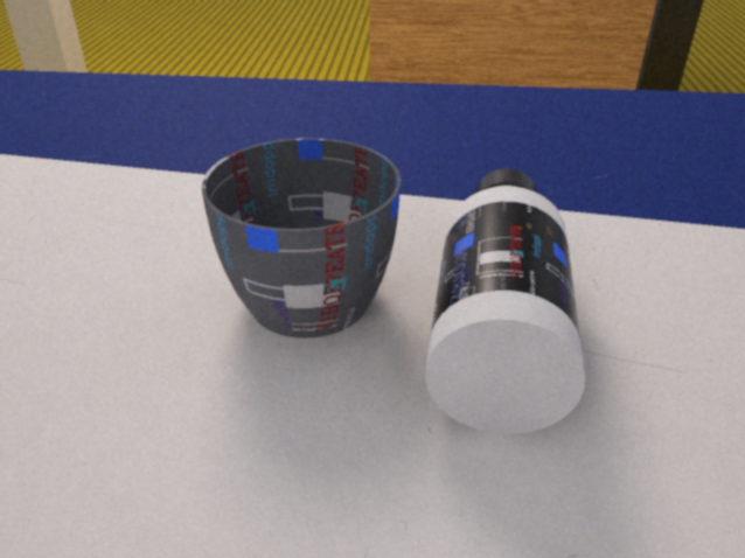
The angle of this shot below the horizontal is 36 degrees.
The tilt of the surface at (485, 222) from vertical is 66 degrees.
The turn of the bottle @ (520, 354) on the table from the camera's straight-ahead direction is 9 degrees.
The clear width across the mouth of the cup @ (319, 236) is 7.5 cm.
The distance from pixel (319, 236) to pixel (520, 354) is 7.9 cm.
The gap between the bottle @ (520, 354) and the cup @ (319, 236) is 2.0 cm.
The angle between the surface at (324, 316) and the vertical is 18 degrees.
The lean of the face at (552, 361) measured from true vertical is 0 degrees.
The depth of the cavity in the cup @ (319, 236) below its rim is 5.7 cm.
